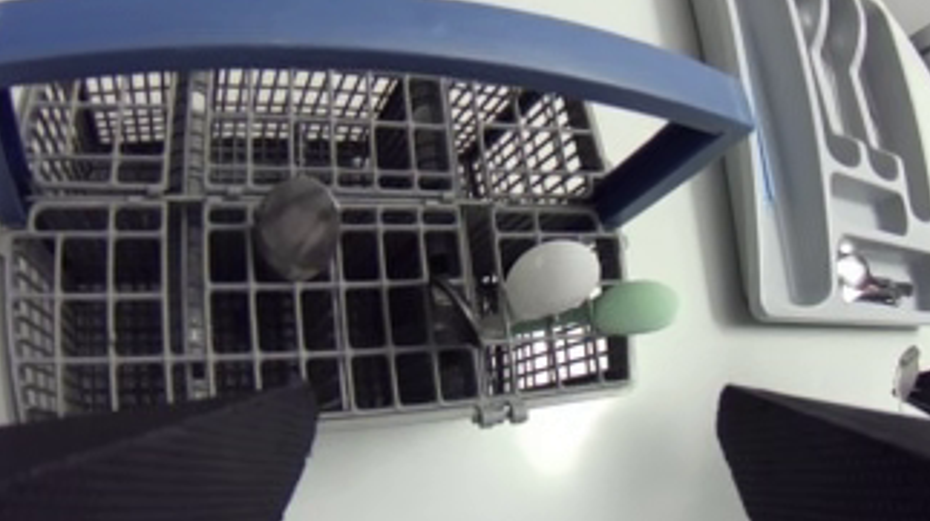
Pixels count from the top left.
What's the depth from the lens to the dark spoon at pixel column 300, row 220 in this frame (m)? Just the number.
0.187
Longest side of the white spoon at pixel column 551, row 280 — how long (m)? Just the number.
0.034
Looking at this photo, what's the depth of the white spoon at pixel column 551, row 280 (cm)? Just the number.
20.9
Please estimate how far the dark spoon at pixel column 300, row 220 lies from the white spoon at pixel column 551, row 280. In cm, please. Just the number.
8.1
